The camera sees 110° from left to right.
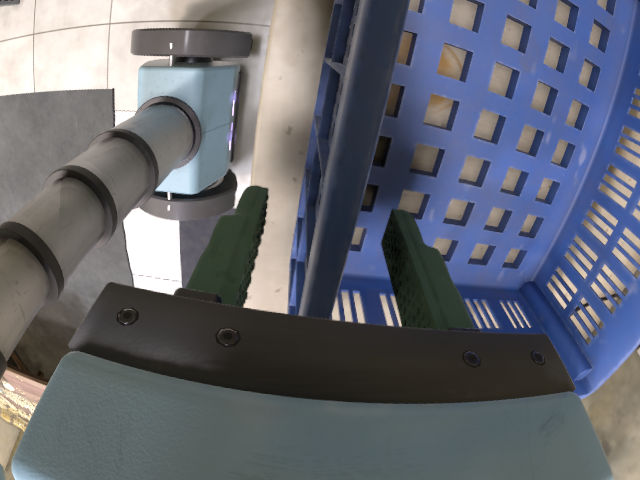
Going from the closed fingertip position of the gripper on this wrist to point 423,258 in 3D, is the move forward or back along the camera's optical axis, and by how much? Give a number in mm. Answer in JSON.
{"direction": "back", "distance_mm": 36}

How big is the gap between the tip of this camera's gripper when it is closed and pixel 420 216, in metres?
0.169

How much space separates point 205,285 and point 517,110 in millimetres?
278

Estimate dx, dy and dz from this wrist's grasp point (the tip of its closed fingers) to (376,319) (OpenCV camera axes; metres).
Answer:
(0.045, 0.079, 0.126)

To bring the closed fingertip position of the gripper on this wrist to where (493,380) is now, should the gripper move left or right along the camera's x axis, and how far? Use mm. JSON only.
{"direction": "right", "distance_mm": 33}

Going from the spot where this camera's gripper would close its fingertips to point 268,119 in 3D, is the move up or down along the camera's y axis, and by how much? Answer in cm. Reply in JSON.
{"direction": "up", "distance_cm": 8.4}

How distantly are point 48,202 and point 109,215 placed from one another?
10.3 centimetres

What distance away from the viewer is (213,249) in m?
0.100

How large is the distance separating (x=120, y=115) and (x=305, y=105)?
1.149 m

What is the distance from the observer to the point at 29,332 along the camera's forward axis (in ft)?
5.680

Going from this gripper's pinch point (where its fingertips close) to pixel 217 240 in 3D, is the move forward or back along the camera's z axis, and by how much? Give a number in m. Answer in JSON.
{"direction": "back", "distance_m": 0.048}

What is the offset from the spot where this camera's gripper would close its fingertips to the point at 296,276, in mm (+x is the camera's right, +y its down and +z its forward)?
(-18, 34, 57)

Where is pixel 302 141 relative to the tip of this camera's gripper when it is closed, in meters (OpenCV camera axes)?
(-0.018, -0.069, 0.108)

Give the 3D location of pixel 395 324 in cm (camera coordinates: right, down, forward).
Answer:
(6.5, 7.3, 27.6)

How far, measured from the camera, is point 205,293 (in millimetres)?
79

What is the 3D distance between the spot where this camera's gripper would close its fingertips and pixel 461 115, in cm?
16.7

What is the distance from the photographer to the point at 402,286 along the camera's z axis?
0.119 metres

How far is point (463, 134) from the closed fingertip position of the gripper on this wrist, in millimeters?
168

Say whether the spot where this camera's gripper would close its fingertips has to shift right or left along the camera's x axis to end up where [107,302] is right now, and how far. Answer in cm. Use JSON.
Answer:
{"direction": "left", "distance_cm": 4.7}

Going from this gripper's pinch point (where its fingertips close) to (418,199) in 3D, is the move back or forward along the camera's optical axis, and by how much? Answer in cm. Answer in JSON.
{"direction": "forward", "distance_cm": 14.2}
